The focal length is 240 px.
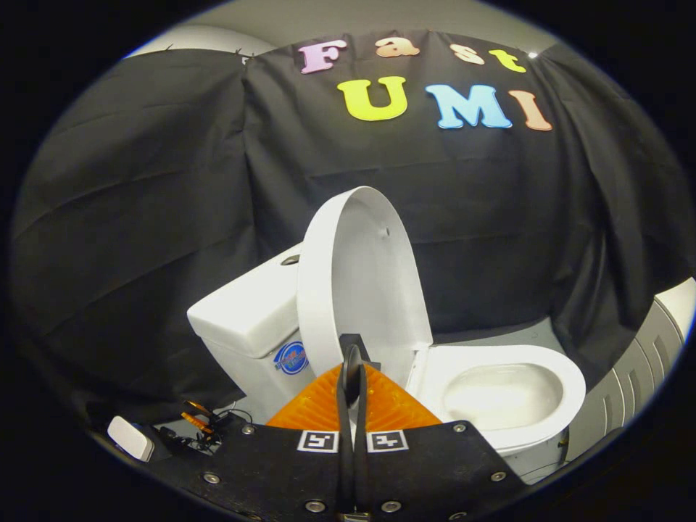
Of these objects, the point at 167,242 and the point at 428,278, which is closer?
the point at 167,242

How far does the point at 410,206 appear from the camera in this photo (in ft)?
3.167

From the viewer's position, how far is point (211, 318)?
0.210 metres

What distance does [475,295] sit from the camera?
0.996 m

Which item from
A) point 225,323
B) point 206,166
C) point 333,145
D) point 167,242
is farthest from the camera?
point 333,145

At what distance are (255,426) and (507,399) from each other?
1.757 feet

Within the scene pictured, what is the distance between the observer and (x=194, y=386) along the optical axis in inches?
23.38

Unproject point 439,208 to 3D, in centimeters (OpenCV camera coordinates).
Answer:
(38.7, -26.0, 93.7)

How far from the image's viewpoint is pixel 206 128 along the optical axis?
0.787 meters

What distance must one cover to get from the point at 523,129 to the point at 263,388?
1385mm

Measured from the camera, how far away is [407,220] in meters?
0.984

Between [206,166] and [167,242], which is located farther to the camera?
[206,166]

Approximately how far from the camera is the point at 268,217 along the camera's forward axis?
106.0 cm

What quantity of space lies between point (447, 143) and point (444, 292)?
0.780 m

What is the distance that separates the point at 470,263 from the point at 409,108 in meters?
0.875

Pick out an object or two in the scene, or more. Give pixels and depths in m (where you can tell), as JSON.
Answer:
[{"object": "small white box", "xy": [131, 438]}, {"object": "bowl", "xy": [504, 395], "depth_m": 0.346}, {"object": "seat", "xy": [562, 377]}, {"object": "cistern", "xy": [246, 312], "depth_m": 0.218}, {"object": "white toilet lid", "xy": [362, 283]}]

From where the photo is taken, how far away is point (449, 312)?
3.458 feet

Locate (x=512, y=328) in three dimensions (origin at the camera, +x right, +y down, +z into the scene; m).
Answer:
(0.840, 0.386, 0.956)
